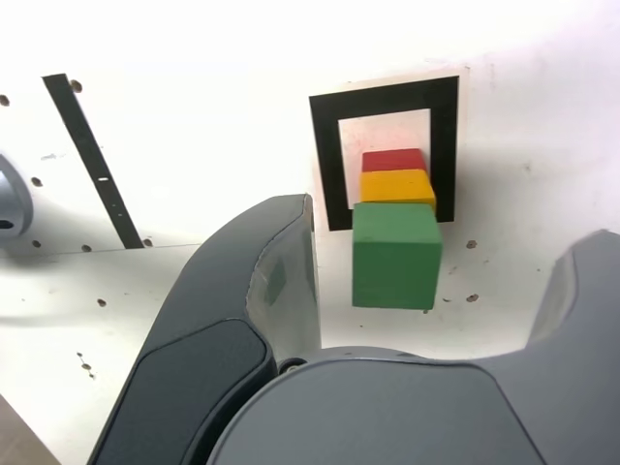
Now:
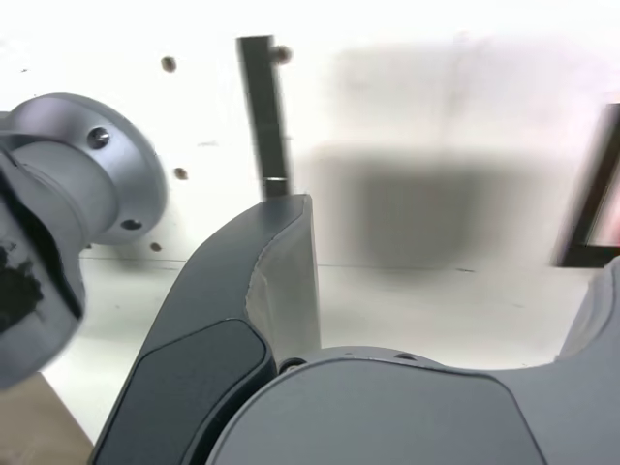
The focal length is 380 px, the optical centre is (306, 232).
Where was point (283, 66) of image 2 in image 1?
[78, 94]
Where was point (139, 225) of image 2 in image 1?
[12, 224]
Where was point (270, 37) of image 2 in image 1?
[64, 74]
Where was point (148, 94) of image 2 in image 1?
out of view
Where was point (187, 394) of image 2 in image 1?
on the gripper
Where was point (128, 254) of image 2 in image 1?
[15, 252]
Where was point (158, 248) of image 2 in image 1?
[38, 244]
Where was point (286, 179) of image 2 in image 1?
[109, 179]
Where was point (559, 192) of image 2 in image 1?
[304, 167]
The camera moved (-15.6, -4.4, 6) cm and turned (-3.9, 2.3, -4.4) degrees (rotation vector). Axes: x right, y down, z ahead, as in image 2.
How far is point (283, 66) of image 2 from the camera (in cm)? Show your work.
In image 1: (78, 94)
Lens distortion: small
Corrected for the turn = (78, 94) rotated by (3.9, -2.3, 4.4) degrees = (63, 41)
Shift in x = 63 − 283 = -220 px
Pixels from centre = 63 − 306 = -243 px
Depth = (focal length × move right − pixels from centre × move ahead) / shift = (380 × (-15.6) − (-243) × 6) / (-220) = (-5928 − (-1458)) / (-220) = -4470 / (-220) = 20.3 cm
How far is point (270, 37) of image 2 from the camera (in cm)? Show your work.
In image 1: (64, 74)
Lens distortion: small
Corrected for the turn = (64, 74) rotated by (3.9, -2.3, 4.4) degrees = (48, 18)
Shift in x = 48 − 270 = -222 px
Pixels from centre = 48 − 306 = -258 px
Depth = (focal length × move right − pixels from centre × move ahead) / shift = (380 × (-15.6) − (-258) × 6) / (-222) = (-5928 − (-1548)) / (-222) = -4380 / (-222) = 19.7 cm
